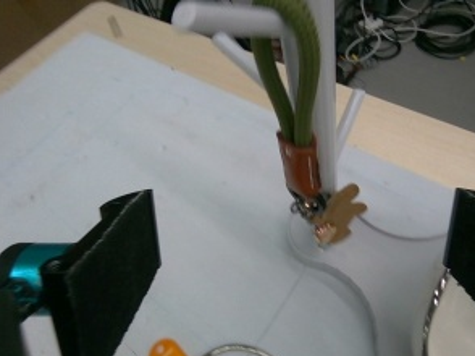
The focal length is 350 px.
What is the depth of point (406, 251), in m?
0.247
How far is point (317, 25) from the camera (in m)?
0.115
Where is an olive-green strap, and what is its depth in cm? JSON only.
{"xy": [306, 84], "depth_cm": 12.7}
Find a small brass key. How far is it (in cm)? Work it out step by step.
Pixel: (336, 212)
Edge pixels: (319, 241), (359, 191)
Size in pixels = √((359 - 319)² + (241 - 191)²) = 64 px
Actual size ≈ 4.3 cm
Depth = focal length × actual size / size in pixels = 350 × 4.3 / 64 = 23.5 cm
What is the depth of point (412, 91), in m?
1.185
